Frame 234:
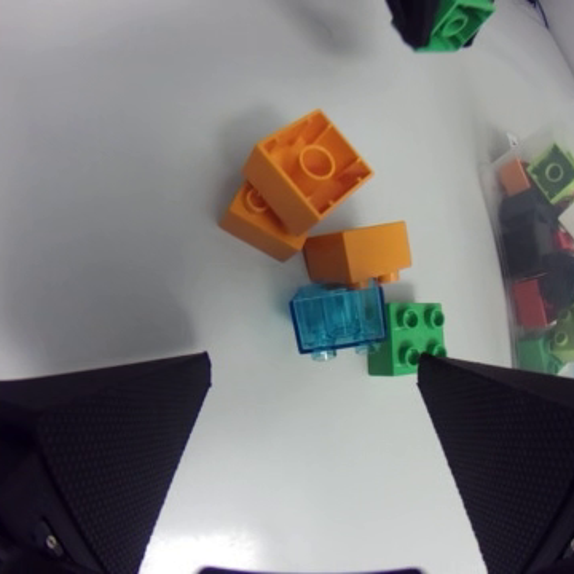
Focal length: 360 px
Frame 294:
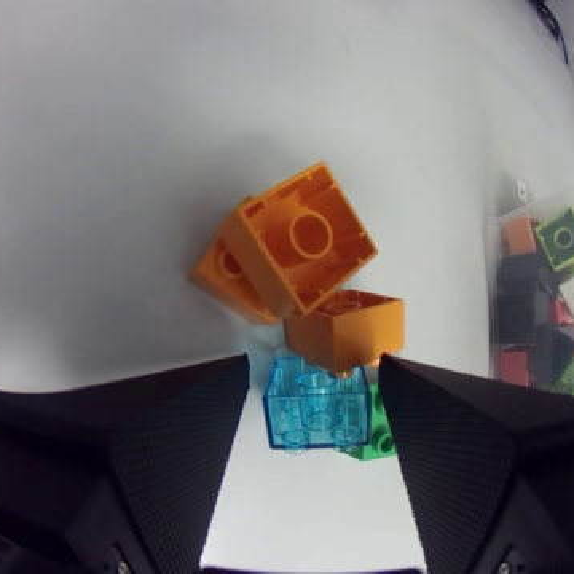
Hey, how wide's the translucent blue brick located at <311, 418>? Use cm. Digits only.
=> 3.6
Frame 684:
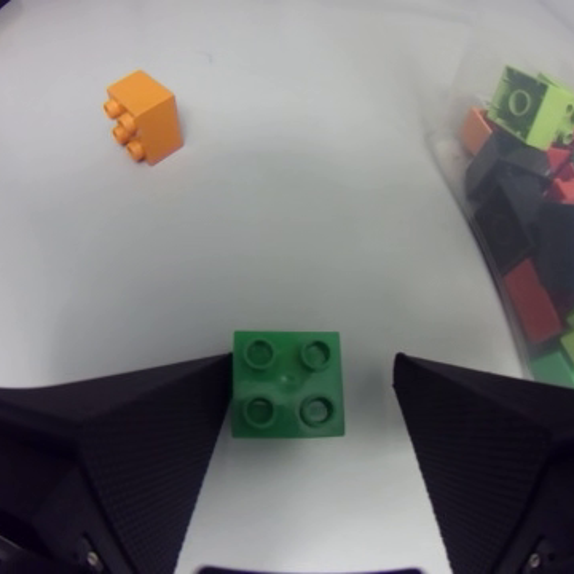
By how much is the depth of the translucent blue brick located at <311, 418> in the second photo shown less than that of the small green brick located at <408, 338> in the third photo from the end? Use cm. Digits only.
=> 3.8
